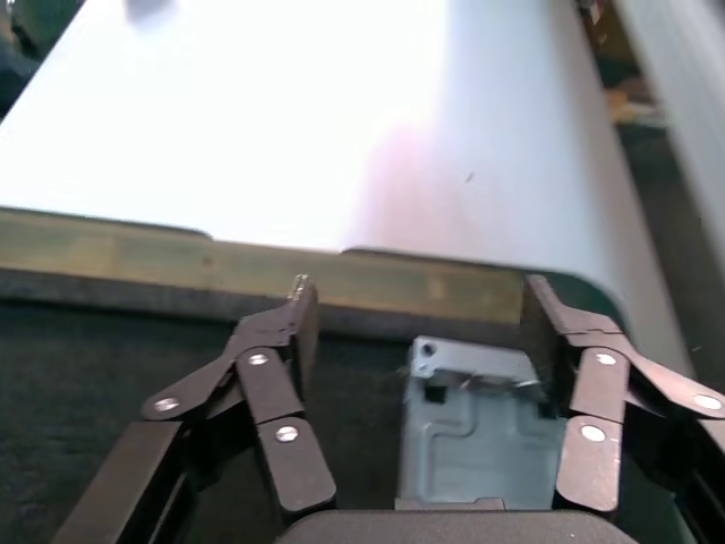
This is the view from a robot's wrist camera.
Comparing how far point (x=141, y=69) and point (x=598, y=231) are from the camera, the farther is point (x=141, y=69).
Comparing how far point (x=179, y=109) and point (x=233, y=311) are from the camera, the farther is point (x=179, y=109).
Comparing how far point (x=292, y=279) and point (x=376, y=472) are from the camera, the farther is point (x=292, y=279).
